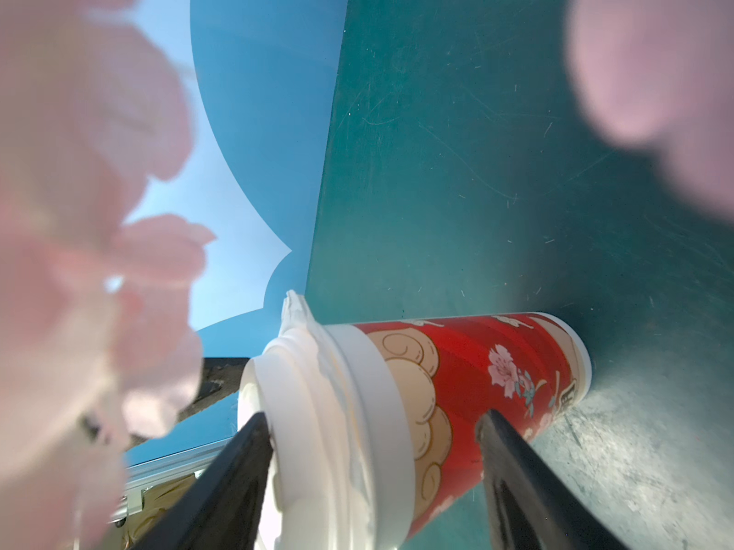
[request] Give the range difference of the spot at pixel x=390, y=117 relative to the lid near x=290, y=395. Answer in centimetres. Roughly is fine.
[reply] Compared with the lid near x=290, y=395, the spot at pixel x=390, y=117 is farther from the lens by 25 cm.
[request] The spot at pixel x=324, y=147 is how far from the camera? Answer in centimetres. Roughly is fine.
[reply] The scene depth at the spot at pixel x=324, y=147 is 51 cm.
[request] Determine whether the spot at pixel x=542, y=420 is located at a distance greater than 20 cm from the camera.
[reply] no
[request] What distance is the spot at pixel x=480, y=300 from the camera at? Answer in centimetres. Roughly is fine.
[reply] In camera coordinates, the spot at pixel x=480, y=300 has a depth of 25 cm.
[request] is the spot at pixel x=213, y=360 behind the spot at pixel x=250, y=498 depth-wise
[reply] yes
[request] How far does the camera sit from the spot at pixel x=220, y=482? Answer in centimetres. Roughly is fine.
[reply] Along the camera's viewing axis, the spot at pixel x=220, y=482 is 7 cm out.
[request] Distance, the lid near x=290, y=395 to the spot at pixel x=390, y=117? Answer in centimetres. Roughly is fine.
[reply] Straight-line distance, the lid near x=290, y=395 to the spot at pixel x=390, y=117: 33 cm.
